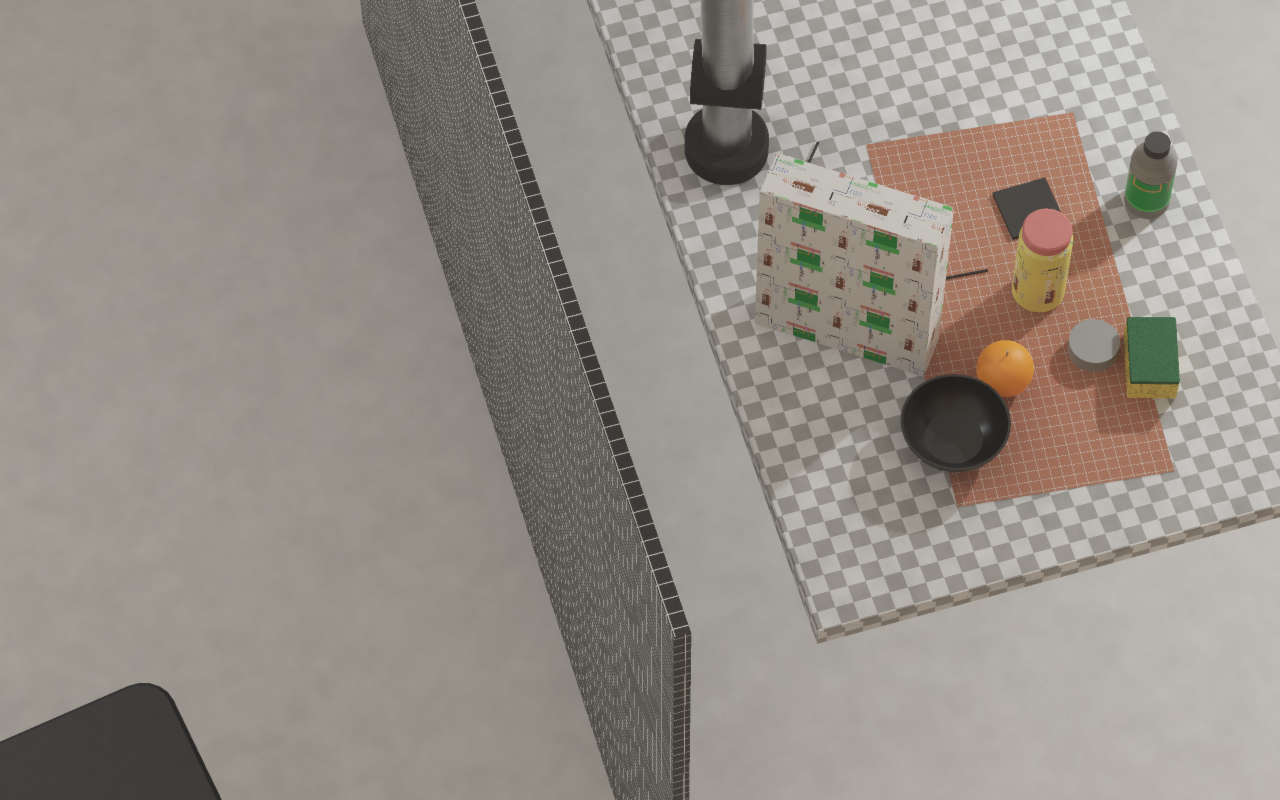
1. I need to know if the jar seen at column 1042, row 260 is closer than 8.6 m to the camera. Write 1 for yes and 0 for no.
1
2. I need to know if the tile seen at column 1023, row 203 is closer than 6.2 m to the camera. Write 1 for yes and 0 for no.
1
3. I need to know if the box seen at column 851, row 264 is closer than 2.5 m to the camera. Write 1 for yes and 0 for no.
0
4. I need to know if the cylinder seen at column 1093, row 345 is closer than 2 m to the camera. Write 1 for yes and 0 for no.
0
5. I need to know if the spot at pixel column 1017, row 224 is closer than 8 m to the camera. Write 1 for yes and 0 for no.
1
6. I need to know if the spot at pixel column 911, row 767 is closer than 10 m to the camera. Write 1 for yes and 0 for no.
1
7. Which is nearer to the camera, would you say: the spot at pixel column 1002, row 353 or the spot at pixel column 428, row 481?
The spot at pixel column 1002, row 353.
